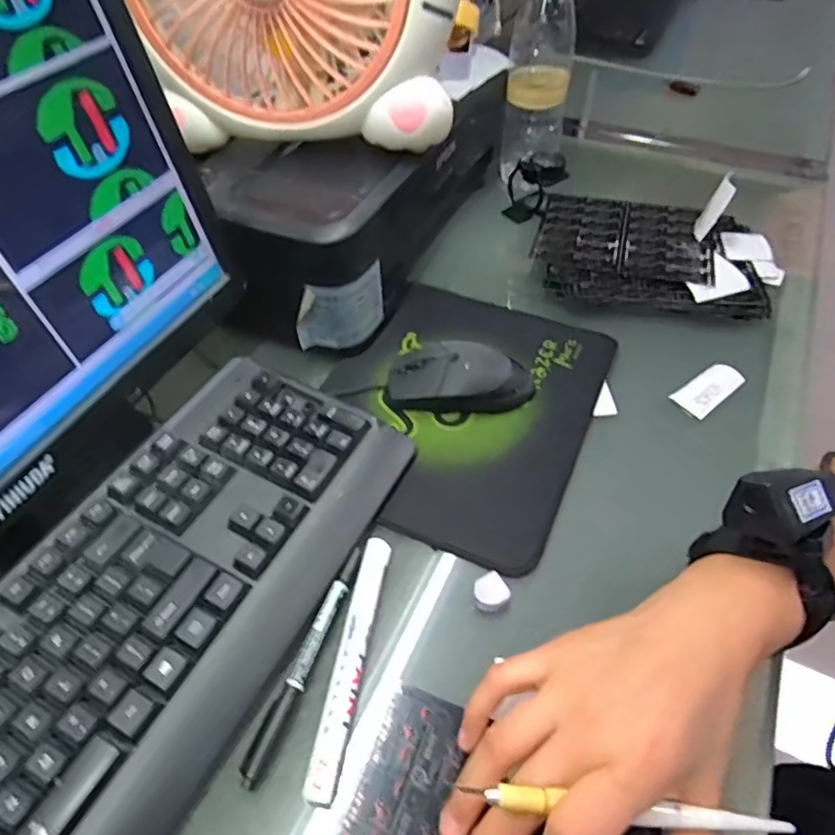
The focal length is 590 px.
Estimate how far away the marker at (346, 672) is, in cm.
33.7
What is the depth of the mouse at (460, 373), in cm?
46.8
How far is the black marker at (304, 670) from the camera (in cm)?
34.2
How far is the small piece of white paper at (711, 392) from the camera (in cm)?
47.9
